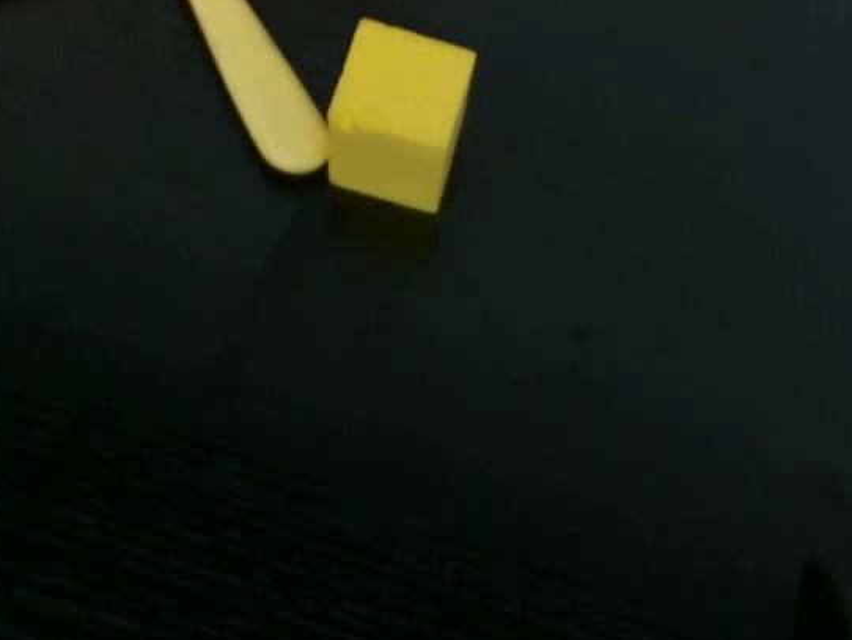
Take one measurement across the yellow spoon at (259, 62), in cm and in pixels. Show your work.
True size ≈ 2.0 cm
Edges: (224, 82), (279, 52)
Apparent size = √((279 − 224)² + (82 − 52)²) = 63 px
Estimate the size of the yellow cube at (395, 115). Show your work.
True size ≈ 4.9 cm
Edges: (373, 195), (419, 35)
Apparent size = √((419 − 373)² + (195 − 35)²) = 166 px
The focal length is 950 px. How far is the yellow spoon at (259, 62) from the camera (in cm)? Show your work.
Depth = focal length × true size / apparent size = 950 × 2.0 / 63 = 30.2 cm
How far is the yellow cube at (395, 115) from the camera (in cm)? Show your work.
Depth = focal length × true size / apparent size = 950 × 4.9 / 166 = 28.0 cm
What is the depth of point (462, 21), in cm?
33.2
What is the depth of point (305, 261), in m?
0.290
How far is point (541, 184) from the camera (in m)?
0.313
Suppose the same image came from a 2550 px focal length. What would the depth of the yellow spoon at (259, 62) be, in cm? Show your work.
Depth = focal length × true size / apparent size = 2550 × 2.0 / 63 = 81.0 cm
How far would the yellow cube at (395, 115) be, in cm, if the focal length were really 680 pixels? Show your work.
Depth = focal length × true size / apparent size = 680 × 4.9 / 166 = 20.1 cm
